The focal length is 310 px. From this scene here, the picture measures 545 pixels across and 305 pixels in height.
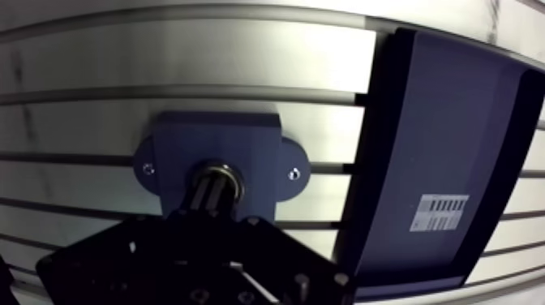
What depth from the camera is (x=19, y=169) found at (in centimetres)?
20.4

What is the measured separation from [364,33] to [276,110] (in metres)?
0.073

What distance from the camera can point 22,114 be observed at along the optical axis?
18.3 cm

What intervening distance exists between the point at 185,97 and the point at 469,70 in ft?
0.628

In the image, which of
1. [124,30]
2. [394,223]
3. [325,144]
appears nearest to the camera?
[124,30]

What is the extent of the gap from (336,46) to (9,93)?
9.52 inches

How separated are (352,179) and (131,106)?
6.28 inches

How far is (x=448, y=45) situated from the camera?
0.167 m

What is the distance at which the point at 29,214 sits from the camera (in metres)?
0.225

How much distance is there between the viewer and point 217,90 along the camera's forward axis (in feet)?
0.622

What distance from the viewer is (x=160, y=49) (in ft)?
0.561

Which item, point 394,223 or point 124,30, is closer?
point 124,30

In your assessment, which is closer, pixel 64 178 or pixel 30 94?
pixel 30 94

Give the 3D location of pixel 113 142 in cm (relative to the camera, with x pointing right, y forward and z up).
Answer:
(-10.8, 19.7, 1.3)

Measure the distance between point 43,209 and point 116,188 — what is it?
93 millimetres

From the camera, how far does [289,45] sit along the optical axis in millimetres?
173

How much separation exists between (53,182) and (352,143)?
0.235 m

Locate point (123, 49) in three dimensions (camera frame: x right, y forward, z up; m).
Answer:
(-0.090, 0.169, 0.069)

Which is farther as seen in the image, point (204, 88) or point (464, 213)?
point (464, 213)

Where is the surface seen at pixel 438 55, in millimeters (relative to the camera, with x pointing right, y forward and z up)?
(109, 171, 68)

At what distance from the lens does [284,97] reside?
0.194m

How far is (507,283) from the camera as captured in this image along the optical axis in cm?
30.0

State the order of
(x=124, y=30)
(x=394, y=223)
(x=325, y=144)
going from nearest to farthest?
(x=124, y=30) → (x=325, y=144) → (x=394, y=223)
